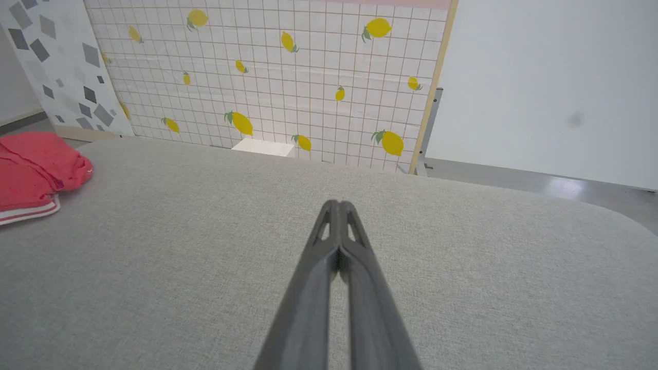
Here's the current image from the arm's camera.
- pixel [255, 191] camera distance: 15 in.
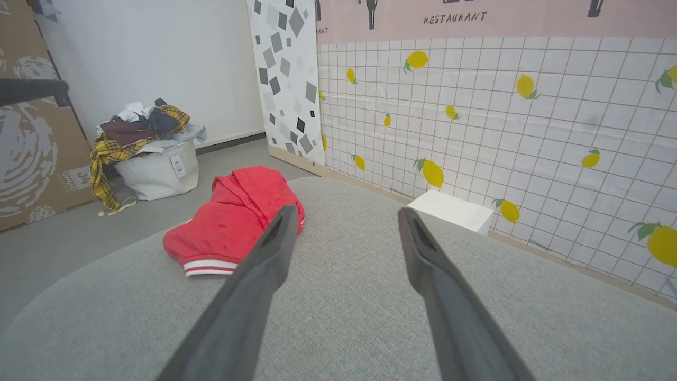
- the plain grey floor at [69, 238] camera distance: 41 in.
